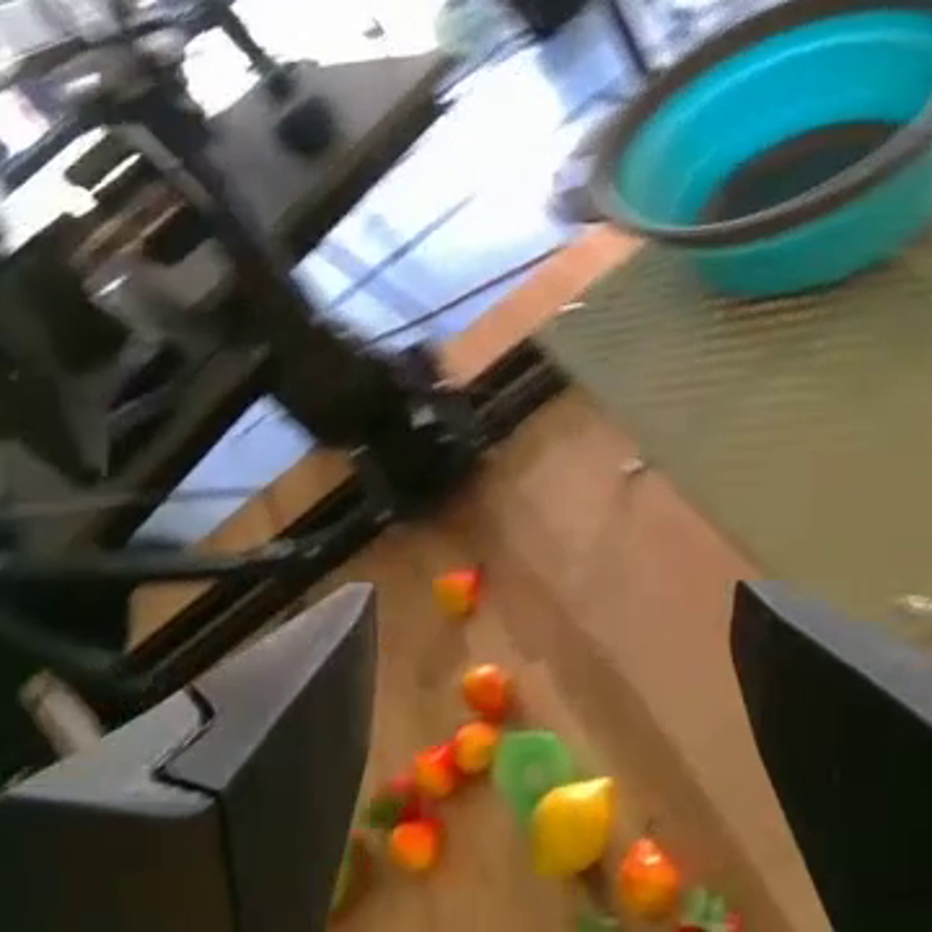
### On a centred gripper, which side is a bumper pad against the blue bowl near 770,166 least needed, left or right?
left

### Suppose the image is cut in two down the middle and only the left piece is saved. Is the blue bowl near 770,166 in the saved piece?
no

